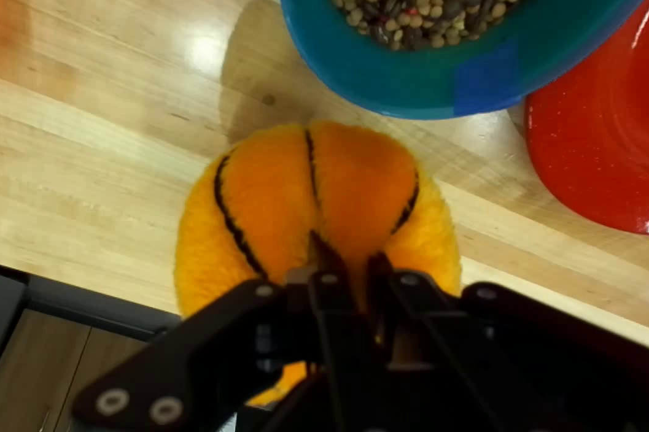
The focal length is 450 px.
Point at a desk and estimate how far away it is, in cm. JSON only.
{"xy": [85, 174], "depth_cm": 29.9}
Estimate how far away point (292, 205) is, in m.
0.155
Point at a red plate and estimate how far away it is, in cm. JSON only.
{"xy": [601, 162], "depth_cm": 24.6}
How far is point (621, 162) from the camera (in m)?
0.248
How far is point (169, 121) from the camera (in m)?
0.262
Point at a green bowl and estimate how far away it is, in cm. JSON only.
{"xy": [403, 81], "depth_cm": 19.0}
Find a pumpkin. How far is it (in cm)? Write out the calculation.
Location: (275, 192)
Endpoints: (181, 221), (448, 212)
Size in the image = √((448 − 181)² + (221 − 212)²) = 267 px
True size ≈ 9.8 cm
Distance from the camera = focal length × true size / size in the image = 450 × 9.8 / 267 = 16.5 cm
